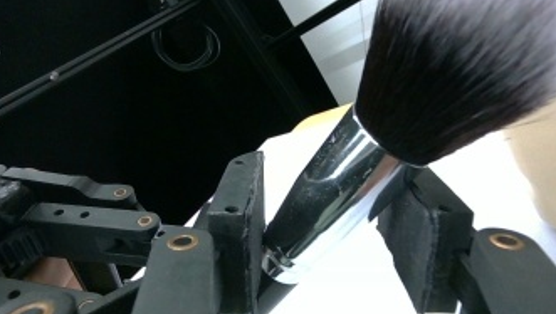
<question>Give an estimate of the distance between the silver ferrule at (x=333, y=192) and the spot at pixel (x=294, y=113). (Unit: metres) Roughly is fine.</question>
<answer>1.5m</answer>
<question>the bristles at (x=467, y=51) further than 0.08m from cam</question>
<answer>no</answer>
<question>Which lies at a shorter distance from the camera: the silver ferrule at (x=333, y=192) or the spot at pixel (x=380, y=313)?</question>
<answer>the silver ferrule at (x=333, y=192)</answer>
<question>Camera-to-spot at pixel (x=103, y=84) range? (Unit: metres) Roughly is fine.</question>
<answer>1.2m</answer>
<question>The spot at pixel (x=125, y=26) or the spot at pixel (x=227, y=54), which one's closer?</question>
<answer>the spot at pixel (x=125, y=26)</answer>
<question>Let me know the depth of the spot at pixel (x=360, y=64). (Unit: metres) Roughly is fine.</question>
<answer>1.6m</answer>
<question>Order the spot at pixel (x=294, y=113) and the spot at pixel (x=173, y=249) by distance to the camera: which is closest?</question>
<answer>the spot at pixel (x=173, y=249)</answer>
